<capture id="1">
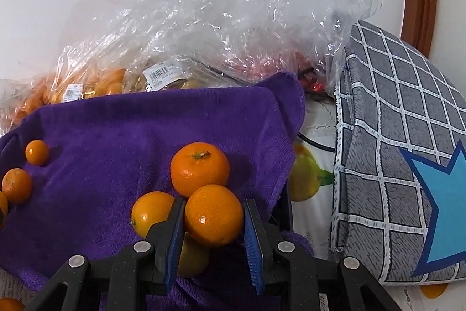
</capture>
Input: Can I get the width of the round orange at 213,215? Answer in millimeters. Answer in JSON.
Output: {"answer_mm": 29}
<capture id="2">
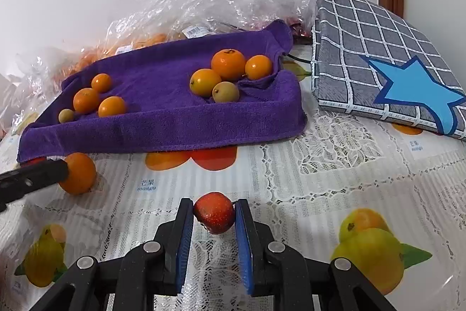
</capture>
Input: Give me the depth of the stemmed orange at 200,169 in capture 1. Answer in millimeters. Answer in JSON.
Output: {"answer_mm": 144}
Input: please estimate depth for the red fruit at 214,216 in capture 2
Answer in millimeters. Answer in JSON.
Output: {"answer_mm": 110}
